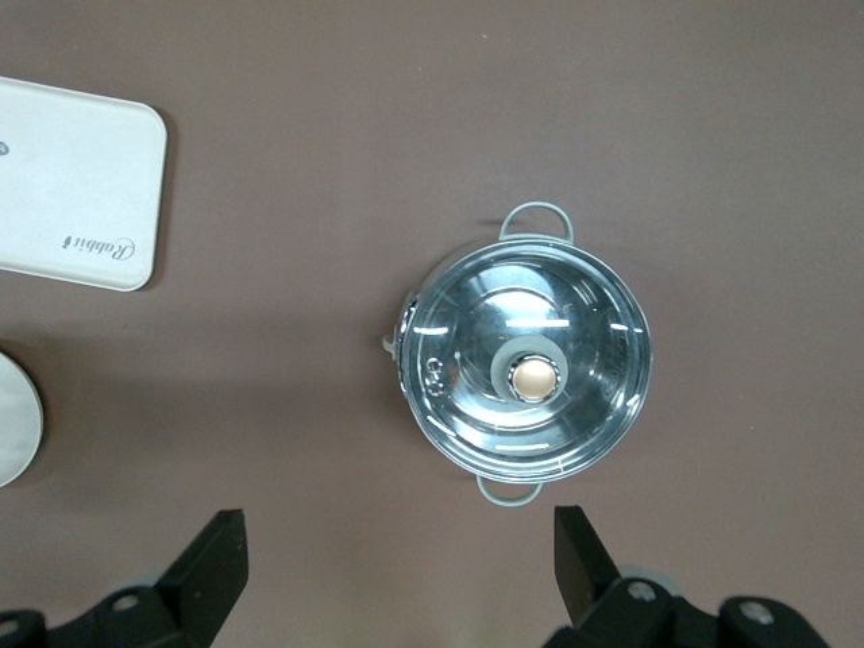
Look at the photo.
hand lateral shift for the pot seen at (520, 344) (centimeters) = right: 9.0
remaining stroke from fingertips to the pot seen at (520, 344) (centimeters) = 30.8
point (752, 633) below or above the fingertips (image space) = below
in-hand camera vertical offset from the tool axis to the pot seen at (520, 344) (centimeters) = up: 0.7
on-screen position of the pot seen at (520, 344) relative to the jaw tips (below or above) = above
